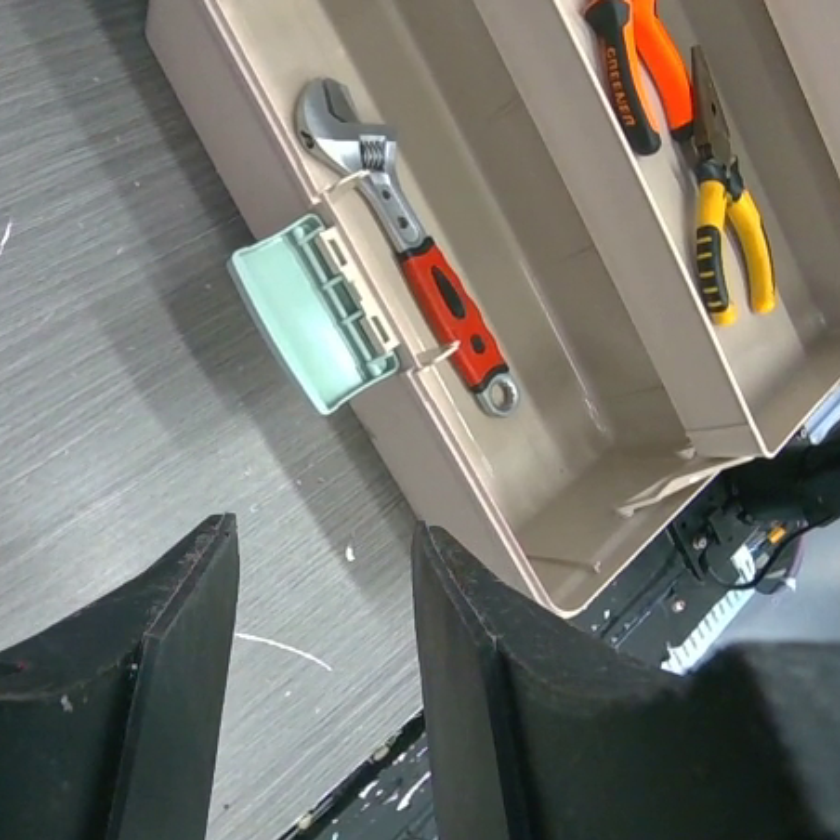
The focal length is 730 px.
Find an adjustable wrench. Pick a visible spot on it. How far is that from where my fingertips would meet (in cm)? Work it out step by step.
Where the fingertips would meet: at (322, 531), depth ≈ 14.9 cm
Adjustable wrench: at (346, 144), depth ≈ 46.6 cm
Ahead = object depth - fingertip depth = 46.6 - 14.9 = 31.7 cm
Right of the fingertips ≈ 1.1 cm
Down from the fingertips ≈ -21.2 cm
Distance = √(ahead² + right² + down²) = √(31.7² + 1.1² + (-21.2)²) = 38.2 cm
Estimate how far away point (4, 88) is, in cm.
39.6
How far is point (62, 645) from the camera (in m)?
0.082
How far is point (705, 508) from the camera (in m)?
0.595
